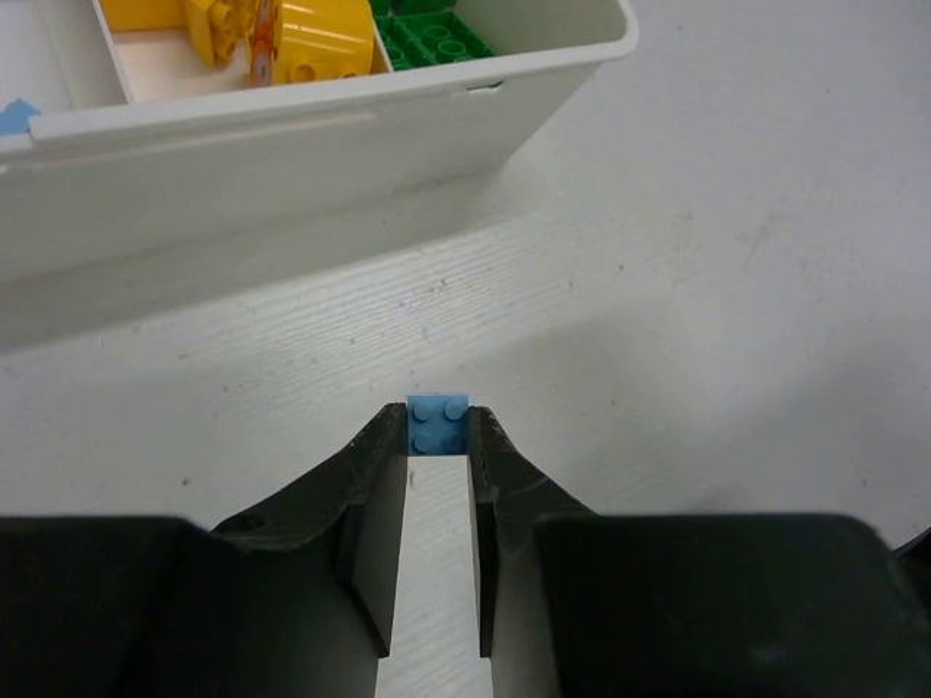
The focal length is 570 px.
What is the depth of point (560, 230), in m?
0.29
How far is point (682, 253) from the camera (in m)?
0.32
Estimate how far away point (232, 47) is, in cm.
24.5
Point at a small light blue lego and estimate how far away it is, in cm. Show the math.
Location: (438, 429)
Edges: (437, 394), (437, 454)
Apparent span = 454 - 394 = 60 px
Real span: about 1.6 cm
Distance from the camera = focal length * real span / apparent span = 570 * 1.6 / 60 = 15.2 cm
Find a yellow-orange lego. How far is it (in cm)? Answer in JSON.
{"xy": [306, 39], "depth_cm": 18.3}
